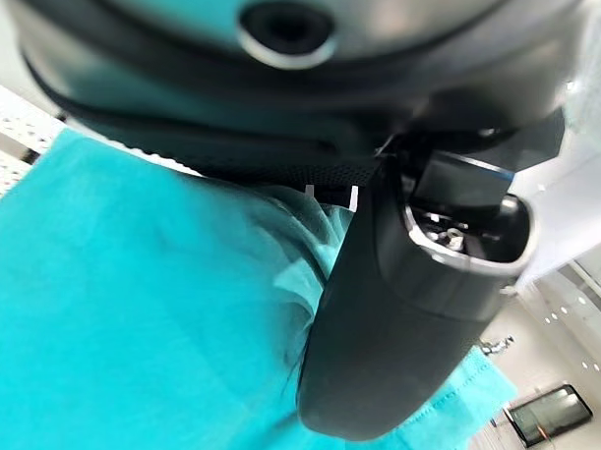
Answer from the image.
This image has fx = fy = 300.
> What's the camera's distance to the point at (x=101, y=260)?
0.113 m
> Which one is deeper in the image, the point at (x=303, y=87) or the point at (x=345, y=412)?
The point at (x=345, y=412)
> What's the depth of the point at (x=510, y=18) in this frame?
0.048 m
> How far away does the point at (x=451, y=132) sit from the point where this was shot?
0.064 m
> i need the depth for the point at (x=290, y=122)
0.065 m
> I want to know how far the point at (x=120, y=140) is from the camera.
0.081 m
